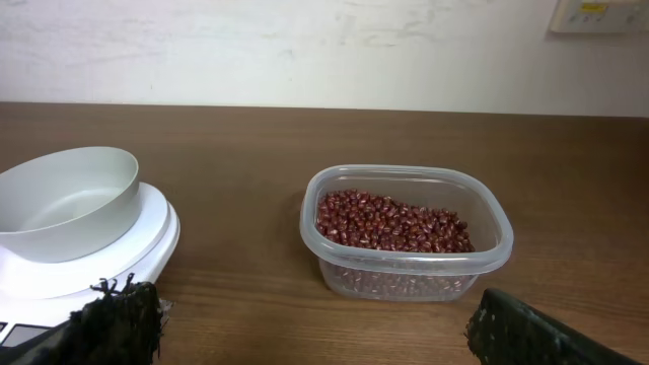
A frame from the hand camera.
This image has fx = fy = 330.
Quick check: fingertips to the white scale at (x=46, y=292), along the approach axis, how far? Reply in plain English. Along the gripper's pointing direction, the white scale at (x=46, y=292) lies ahead of the fingertips by 11.8 cm.
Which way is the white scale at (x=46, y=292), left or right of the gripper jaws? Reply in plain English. In this image, the white scale at (x=46, y=292) sits on the gripper's left.
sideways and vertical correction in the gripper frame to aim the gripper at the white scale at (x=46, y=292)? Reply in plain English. The in-plane displacement from the gripper axis to the white scale at (x=46, y=292) amounts to 21.1 cm left and 10.9 cm down.
